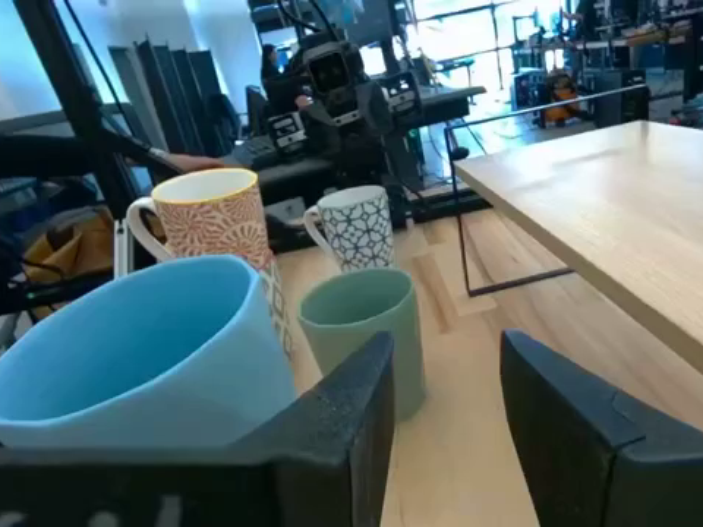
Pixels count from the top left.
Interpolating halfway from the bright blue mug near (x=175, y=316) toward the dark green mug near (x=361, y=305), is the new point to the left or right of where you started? right
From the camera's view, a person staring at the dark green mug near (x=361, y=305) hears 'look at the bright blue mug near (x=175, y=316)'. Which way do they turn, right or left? left
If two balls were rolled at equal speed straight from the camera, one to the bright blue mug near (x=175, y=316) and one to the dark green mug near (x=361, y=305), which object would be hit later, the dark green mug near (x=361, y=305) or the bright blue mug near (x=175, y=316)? the dark green mug
